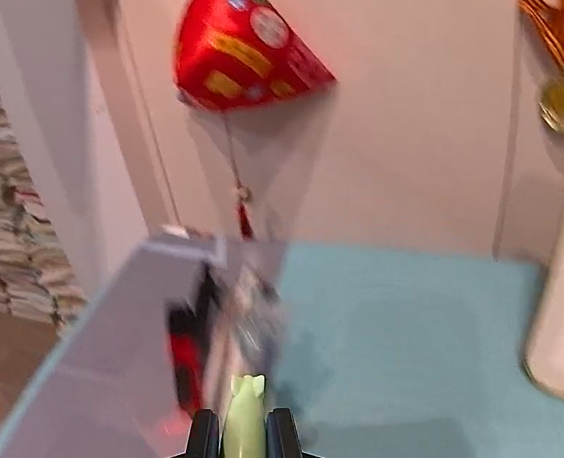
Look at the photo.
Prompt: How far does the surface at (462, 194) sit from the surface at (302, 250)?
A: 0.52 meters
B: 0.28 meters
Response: B: 0.28 meters

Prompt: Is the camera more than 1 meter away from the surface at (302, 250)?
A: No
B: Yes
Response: A: No

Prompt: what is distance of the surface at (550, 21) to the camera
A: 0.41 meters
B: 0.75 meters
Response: A: 0.41 meters

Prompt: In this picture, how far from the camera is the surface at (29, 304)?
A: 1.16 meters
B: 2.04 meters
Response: A: 1.16 meters

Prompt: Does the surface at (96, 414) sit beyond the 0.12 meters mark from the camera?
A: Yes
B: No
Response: A: Yes

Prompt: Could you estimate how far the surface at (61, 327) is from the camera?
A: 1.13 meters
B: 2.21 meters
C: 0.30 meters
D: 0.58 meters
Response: A: 1.13 meters

